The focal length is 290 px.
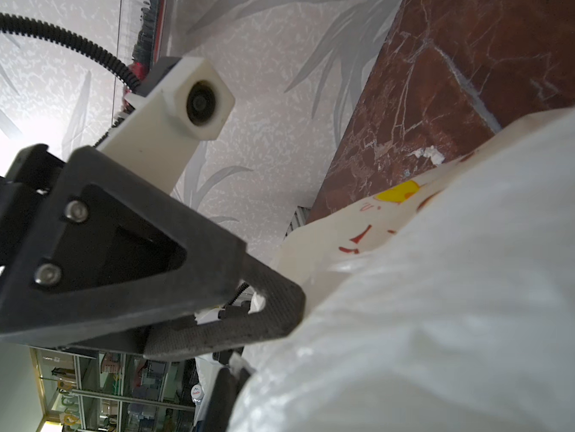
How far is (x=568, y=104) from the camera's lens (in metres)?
0.227

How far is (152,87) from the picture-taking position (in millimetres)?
137

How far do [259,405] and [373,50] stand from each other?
576 mm

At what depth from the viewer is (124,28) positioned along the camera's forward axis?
1.455 ft

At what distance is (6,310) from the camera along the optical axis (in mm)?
69

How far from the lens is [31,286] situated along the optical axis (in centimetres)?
7.3

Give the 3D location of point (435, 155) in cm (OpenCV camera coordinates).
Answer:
(14.4, -5.7, 32.4)

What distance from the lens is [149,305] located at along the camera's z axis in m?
0.069

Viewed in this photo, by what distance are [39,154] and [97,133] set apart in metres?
0.533

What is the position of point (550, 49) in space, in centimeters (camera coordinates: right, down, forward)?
(18.4, -11.1, 24.6)

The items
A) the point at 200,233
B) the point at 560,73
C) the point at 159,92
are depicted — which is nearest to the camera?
the point at 200,233

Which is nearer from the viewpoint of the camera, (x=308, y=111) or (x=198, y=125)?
(x=198, y=125)

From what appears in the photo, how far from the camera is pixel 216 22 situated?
18.52 inches

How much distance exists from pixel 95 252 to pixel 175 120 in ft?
0.248

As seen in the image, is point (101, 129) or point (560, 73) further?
point (101, 129)

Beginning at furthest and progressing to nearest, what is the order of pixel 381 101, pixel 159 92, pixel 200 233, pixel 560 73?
pixel 381 101 > pixel 560 73 > pixel 159 92 > pixel 200 233

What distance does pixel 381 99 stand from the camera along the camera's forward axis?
17.35 inches

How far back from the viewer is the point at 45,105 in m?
0.477

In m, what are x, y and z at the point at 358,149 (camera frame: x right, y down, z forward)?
(0.104, -0.095, 0.472)

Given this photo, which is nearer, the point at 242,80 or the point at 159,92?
the point at 159,92

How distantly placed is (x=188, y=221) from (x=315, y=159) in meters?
0.570

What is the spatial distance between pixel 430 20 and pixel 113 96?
0.507m

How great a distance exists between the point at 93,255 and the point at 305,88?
0.528 m
